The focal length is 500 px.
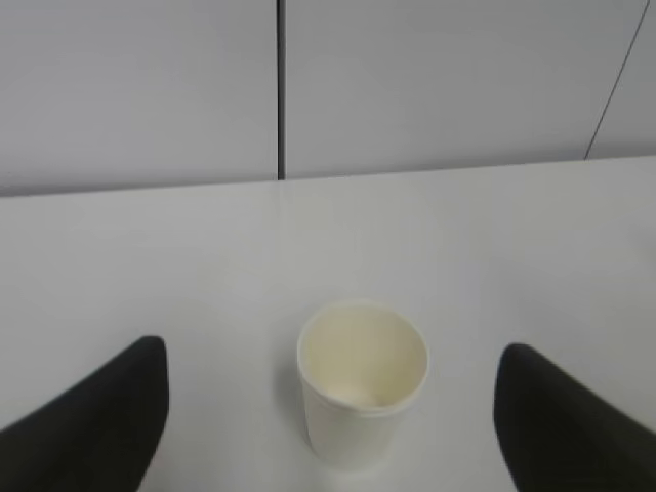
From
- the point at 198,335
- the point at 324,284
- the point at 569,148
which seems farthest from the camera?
the point at 569,148

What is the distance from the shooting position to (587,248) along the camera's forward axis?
1.574ft

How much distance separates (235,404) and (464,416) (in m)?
0.149

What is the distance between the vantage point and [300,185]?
0.535 metres

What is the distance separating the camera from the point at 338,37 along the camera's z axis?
470mm

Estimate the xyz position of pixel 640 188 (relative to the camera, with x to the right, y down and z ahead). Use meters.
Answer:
(0.351, -0.046, 0.573)

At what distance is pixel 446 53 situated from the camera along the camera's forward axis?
503 millimetres

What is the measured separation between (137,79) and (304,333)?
0.311 m

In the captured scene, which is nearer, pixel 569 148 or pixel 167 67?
pixel 167 67

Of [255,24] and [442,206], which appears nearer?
[255,24]

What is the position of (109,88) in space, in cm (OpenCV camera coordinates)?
(-19.8, -12.7, 46.1)

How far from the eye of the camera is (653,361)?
37.6 centimetres

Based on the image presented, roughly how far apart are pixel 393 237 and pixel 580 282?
16.6 cm

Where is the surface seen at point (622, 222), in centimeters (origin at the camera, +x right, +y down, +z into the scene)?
(29.9, -0.6, 51.7)

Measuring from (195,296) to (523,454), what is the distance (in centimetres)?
33.1

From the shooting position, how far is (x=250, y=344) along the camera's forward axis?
364 mm

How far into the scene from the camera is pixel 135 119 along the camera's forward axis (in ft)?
1.583

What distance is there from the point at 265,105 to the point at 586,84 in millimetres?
355

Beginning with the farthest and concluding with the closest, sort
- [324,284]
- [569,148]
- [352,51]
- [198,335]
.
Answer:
[569,148], [352,51], [324,284], [198,335]

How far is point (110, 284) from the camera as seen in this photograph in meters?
0.402

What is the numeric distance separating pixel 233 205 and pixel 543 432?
431 millimetres

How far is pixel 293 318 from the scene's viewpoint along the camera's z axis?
1.269 ft

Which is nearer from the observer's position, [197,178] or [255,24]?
[255,24]
